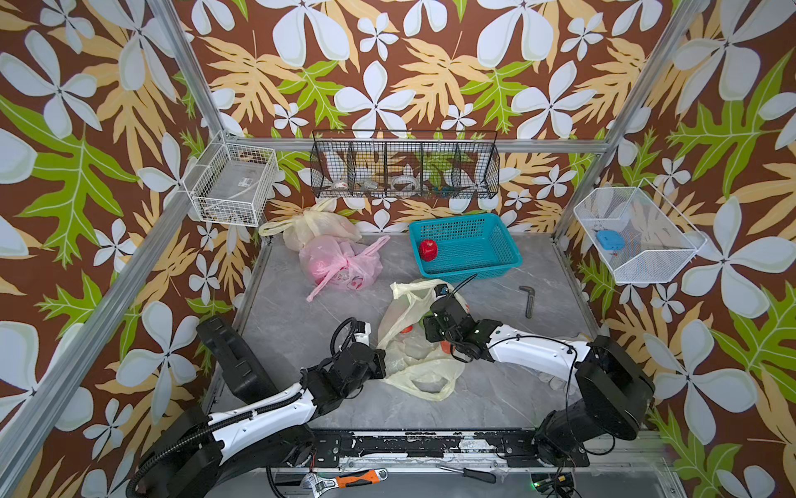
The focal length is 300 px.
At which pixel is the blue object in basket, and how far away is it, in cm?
(610, 239), 84.9 cm
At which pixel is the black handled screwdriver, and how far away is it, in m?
(486, 476), 0.714 m
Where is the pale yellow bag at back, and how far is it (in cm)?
(319, 220), 107.0 cm
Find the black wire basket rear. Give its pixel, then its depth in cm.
(352, 163), 97.9 cm
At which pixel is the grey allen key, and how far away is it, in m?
(531, 291), 1.053 m
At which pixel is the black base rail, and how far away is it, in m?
(327, 447), 0.757 m
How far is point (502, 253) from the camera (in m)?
1.107
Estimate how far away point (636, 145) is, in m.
0.866
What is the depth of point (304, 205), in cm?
115.7
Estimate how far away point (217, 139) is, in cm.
91.4
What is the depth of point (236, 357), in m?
0.728
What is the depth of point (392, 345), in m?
0.871
